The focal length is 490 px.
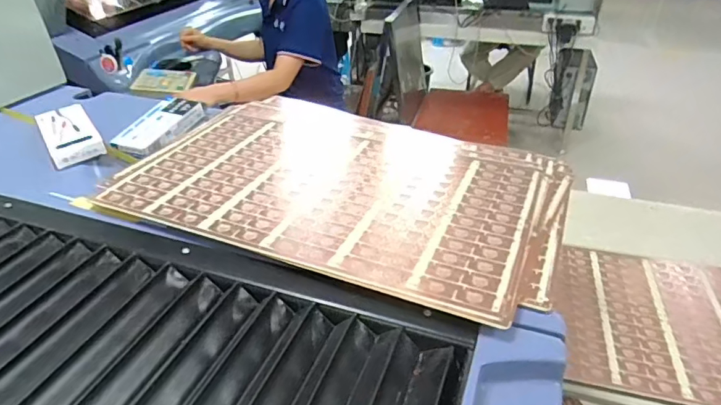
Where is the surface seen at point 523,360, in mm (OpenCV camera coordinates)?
(140, 135, 420)

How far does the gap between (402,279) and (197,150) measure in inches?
15.61

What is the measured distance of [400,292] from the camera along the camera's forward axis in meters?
0.468

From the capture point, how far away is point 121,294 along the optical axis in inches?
19.73

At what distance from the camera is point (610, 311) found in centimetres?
74.3

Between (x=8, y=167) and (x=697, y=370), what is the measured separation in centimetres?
101.0

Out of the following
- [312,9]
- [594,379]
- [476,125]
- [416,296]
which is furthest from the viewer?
[476,125]

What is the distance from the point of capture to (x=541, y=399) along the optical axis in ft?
1.334

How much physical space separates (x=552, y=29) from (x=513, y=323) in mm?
2116

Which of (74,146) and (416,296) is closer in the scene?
(416,296)

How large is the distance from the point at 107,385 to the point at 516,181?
1.654 feet

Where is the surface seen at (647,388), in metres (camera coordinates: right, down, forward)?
(0.371, 0.240, 0.632)

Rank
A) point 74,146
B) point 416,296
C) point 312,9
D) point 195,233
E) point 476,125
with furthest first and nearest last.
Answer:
point 476,125 > point 312,9 > point 74,146 > point 195,233 > point 416,296

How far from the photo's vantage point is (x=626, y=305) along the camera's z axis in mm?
749

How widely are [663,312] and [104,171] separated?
86.0 cm

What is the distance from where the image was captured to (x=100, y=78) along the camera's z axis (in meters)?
1.439

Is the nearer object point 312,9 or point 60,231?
point 60,231

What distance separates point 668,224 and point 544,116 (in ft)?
5.321

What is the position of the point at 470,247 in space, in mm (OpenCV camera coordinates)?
(117, 48, 519)

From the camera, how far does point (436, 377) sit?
42.1cm

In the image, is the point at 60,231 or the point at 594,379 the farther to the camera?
the point at 594,379

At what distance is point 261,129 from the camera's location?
0.775 metres

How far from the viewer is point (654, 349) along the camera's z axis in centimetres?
68.2
